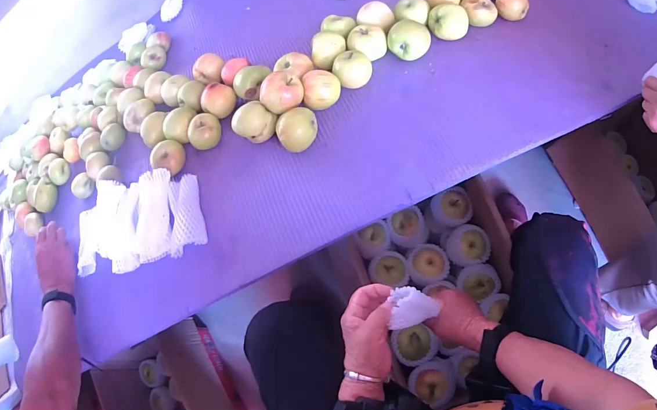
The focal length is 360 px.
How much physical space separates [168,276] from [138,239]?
8.1cm

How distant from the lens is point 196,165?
56.9 cm

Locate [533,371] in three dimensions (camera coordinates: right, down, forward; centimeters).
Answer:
(22.9, 18.7, 32.3)

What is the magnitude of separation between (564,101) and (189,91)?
632 mm

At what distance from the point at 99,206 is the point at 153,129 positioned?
0.565ft

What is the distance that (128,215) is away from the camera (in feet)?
1.752

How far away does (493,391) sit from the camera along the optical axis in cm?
37.0

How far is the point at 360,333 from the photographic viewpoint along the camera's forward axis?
0.386m

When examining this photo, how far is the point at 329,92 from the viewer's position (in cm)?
50.5

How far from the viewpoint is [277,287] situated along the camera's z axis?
901 mm

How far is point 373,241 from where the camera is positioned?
0.729 metres

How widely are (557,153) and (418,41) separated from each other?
19.36 inches

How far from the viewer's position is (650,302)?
0.393 m

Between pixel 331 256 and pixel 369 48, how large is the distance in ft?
1.425

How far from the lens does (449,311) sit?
44.1cm

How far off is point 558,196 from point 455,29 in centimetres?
54.6

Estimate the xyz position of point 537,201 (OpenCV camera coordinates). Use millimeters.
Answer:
(531, -21, 804)

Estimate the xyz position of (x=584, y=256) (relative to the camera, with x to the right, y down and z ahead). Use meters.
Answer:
(0.314, 0.056, 0.355)
